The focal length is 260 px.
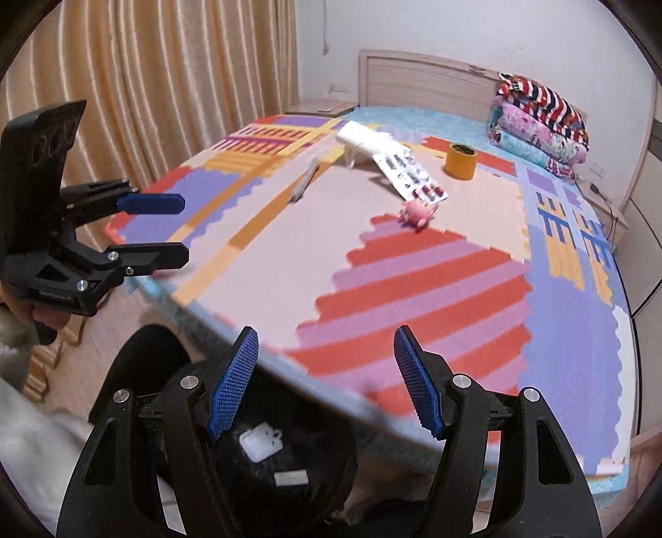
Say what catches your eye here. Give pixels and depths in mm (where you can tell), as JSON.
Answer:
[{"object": "pill blister pack", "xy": [410, 176], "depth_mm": 294}, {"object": "grey utility knife", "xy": [303, 182], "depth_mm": 304}, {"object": "black-lined trash bin", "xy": [314, 455]}, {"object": "pink toy", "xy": [418, 211], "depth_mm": 242}, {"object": "tape roll", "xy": [461, 160], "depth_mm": 298}, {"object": "colourful foam mat", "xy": [413, 281], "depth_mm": 210}]

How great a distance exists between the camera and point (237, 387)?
0.086 m

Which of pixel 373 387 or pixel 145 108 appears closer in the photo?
pixel 373 387

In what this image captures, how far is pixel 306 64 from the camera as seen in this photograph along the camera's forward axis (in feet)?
5.597

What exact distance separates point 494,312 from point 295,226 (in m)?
0.212

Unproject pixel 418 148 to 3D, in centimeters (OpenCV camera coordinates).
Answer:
(15.2, -21.1, 38.7)

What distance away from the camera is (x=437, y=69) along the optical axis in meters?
1.279

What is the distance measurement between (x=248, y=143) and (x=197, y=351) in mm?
459

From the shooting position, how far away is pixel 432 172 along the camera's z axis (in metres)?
0.331

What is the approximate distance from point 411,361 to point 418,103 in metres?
2.065

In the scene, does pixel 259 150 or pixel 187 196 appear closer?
pixel 187 196

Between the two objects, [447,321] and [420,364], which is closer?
[420,364]

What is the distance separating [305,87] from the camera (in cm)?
187.4

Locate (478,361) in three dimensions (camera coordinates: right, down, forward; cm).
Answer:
(11.0, 6.8, 15.7)

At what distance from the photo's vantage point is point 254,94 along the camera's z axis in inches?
58.07

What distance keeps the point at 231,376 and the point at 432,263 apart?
0.643ft

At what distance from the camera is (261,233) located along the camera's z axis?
0.261 meters

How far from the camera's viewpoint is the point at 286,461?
323 millimetres
